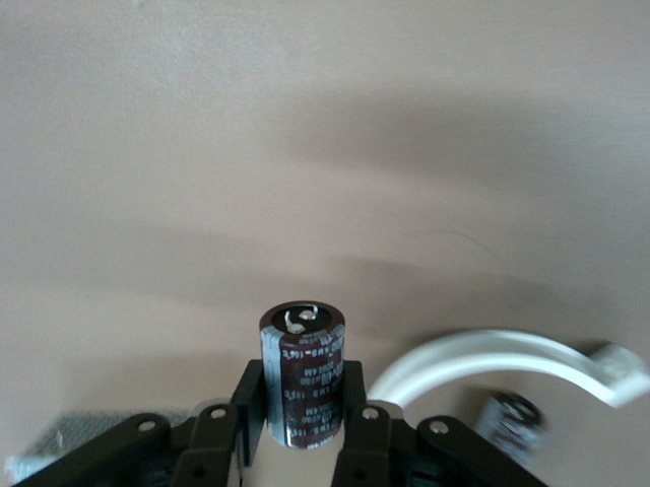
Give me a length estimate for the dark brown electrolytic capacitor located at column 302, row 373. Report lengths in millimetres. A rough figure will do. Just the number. 52
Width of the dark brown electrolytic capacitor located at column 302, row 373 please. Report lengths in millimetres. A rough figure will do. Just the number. 27
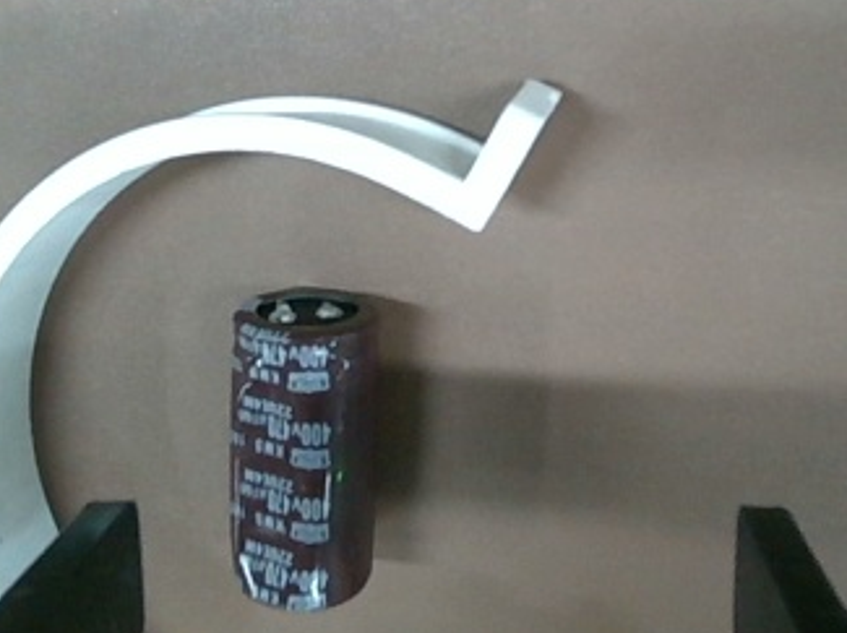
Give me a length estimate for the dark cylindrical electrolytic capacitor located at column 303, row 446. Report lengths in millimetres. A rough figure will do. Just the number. 65
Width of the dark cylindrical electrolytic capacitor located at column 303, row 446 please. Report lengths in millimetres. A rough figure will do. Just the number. 29
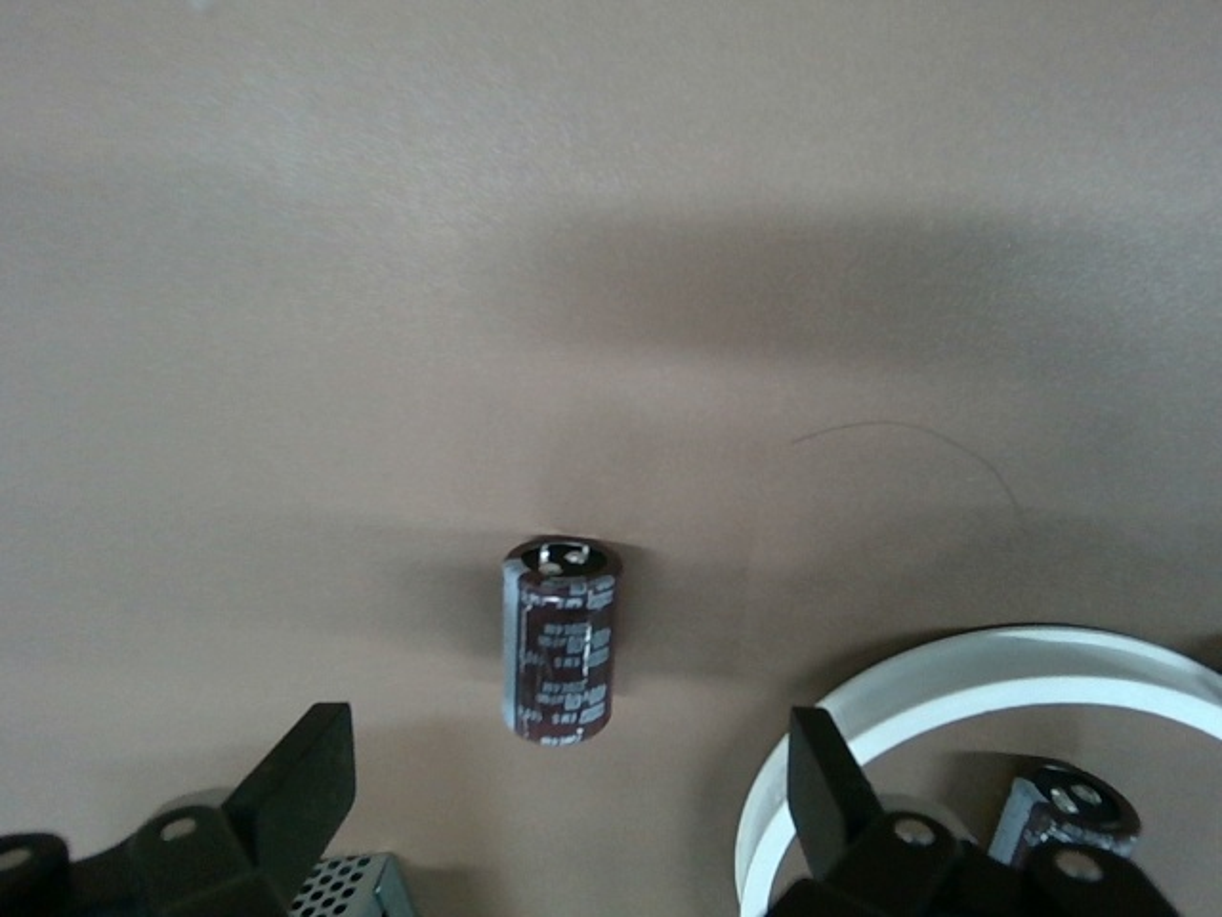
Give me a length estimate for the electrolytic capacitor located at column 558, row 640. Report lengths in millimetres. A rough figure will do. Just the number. 54
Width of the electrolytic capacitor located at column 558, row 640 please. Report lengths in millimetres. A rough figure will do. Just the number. 27
